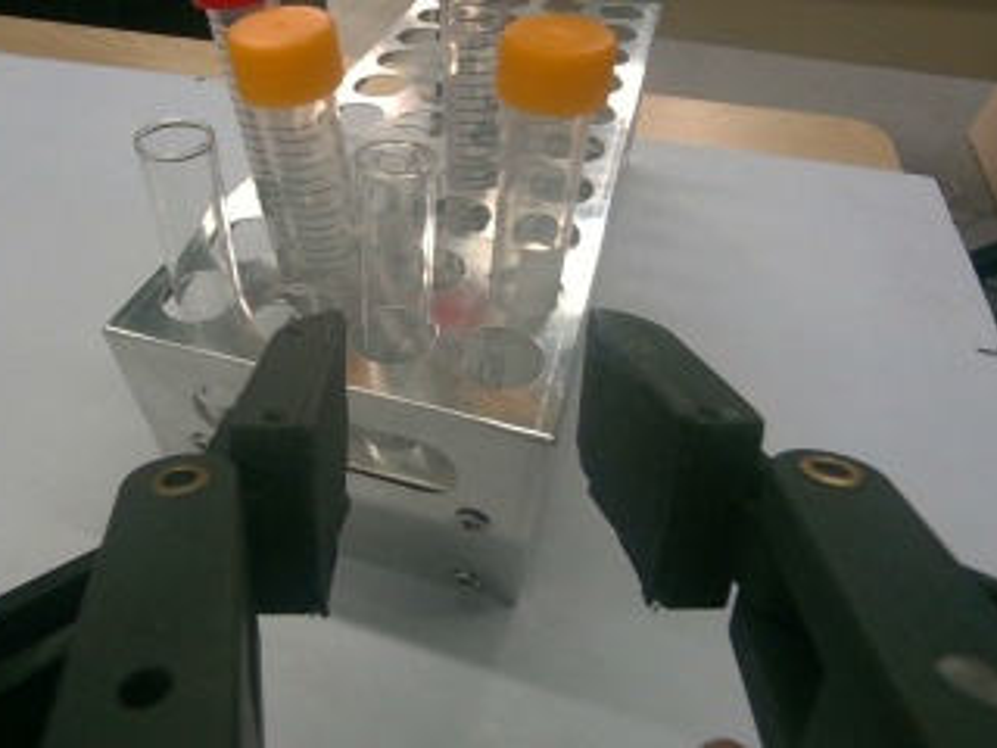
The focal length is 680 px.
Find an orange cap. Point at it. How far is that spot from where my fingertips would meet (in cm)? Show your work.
Where the fingertips would meet: pixel (470, 426), depth ≈ 11.2 cm
Orange cap: pixel (556, 45), depth ≈ 11.6 cm
Ahead = object depth − fingertip depth = 11.6 − 11.2 = 0.4 cm
Right of the fingertips ≈ 1.5 cm
Down from the fingertips ≈ -6.5 cm
Straight-line distance = √(ahead² + right² + down²) = √(0.4² + 1.5² + (-6.5)²) = 6.7 cm
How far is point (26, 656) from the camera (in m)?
0.063
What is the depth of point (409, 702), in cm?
16.5
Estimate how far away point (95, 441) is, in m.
0.221
